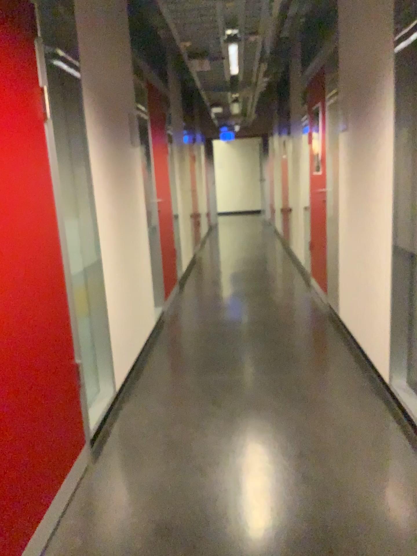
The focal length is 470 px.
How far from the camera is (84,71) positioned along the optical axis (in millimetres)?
2414

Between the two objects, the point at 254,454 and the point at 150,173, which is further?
the point at 150,173

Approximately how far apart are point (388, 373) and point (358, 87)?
5.46 feet

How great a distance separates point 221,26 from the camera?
3547 millimetres

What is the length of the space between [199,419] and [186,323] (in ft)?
5.20

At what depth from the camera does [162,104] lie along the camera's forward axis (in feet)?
14.5

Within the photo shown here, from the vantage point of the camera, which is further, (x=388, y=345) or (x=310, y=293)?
(x=310, y=293)

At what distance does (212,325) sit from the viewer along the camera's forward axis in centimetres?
390

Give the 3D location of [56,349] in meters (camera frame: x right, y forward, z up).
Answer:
(-0.59, 1.84, -0.31)

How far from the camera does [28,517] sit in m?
1.56

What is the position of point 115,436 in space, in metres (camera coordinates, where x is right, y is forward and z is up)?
(-0.46, 2.33, -0.82)

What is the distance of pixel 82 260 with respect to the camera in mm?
2438

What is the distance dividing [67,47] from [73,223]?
2.69 ft

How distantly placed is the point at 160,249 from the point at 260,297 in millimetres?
1105

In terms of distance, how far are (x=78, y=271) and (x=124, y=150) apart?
3.38 ft

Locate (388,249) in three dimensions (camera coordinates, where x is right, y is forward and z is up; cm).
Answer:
(89, 231, 11)

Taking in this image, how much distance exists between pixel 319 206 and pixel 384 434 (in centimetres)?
264

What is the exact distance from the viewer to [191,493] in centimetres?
189

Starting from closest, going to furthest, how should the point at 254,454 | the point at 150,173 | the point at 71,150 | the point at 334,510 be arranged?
the point at 334,510 < the point at 254,454 < the point at 71,150 < the point at 150,173

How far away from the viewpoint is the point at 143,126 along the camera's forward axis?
390cm

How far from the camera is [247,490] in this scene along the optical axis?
188 centimetres

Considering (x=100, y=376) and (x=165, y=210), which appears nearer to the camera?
(x=100, y=376)

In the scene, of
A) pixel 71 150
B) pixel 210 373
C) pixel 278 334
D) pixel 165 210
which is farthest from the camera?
pixel 165 210
